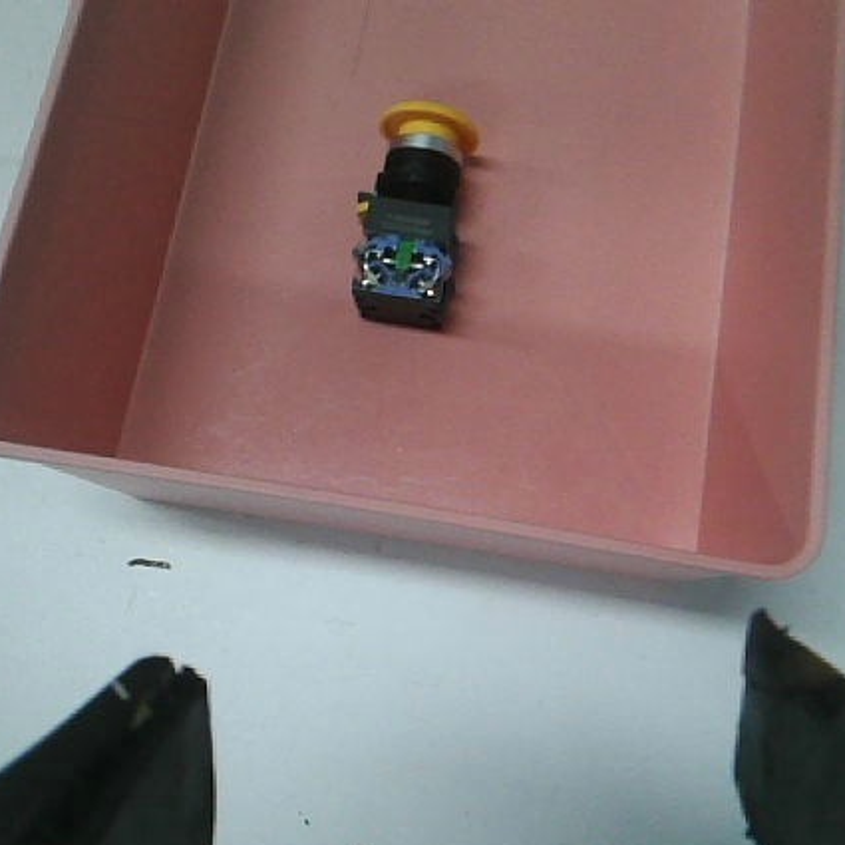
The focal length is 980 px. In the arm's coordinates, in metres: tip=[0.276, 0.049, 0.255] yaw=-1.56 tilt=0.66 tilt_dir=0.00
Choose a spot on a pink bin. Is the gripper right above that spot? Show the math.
Pink bin: pixel (611, 408)
Spot straight below the gripper: (471, 747)
Error right in the image ≈ 0.056 m
Error up in the image ≈ 0.120 m
Image right, in the arm's axes = (cos(yaw), sin(yaw)) = (cos(-1.56), sin(-1.56)) = (0.011, -1.000)
Image up, in the arm's axes = (-sin(yaw), cos(yaw)) = (1.000, 0.011)
Move = error right × image right + error up × image up = 0.056 × (0.011, -1.000) + 0.120 × (1.000, 0.011) = (0.121, -0.055) m
New position = tip + move = (0.276, 0.049) + (0.121, -0.055) = (0.397, -0.006) m
Distance to move = √(0.121² + (-0.055)²) = 0.133 m
Lined up (within 0.02 m)? 0.133 ≥ 0.02, so no
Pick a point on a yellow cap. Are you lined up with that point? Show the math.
Yellow cap: pixel (408, 118)
Spot straight below the gripper: (471, 747)
Error right in the image ≈ -0.017 m
Error up in the image ≈ 0.223 m
Image right, in the arm's axes = (cos(yaw), sin(yaw)) = (cos(-1.56), sin(-1.56)) = (0.011, -1.000)
Image up, in the arm's axes = (-sin(yaw), cos(yaw)) = (1.000, 0.011)
Move = error right × image right + error up × image up = -0.017 × (0.011, -1.000) + 0.223 × (1.000, 0.011) = (0.223, 0.019) m
New position = tip + move = (0.276, 0.049) + (0.223, 0.019) = (0.499, 0.068) m
Distance to move = √(0.223² + 0.019²) = 0.224 m
Lined up (within 0.02 m)? 0.224 ≥ 0.02, so no
